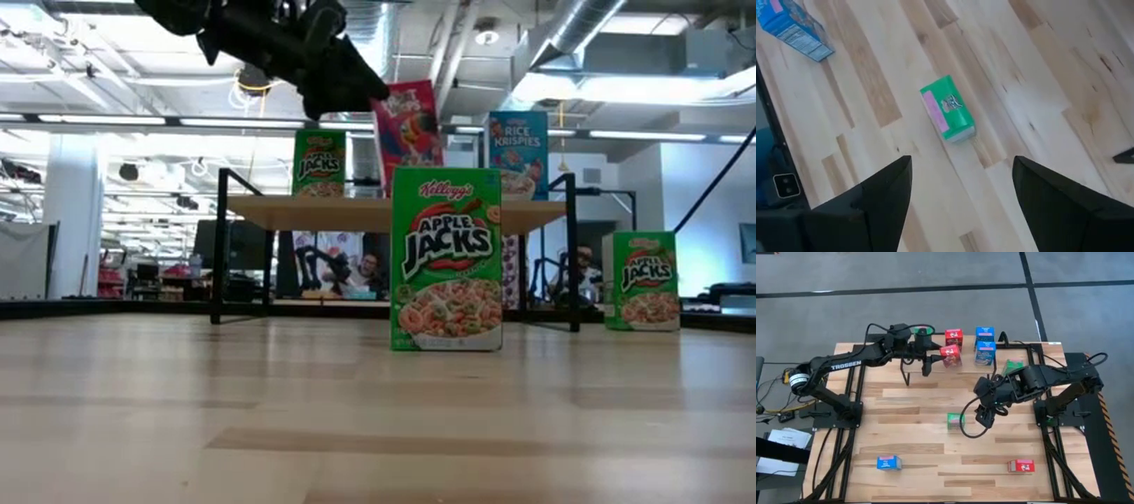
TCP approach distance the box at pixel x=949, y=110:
0.17 m.
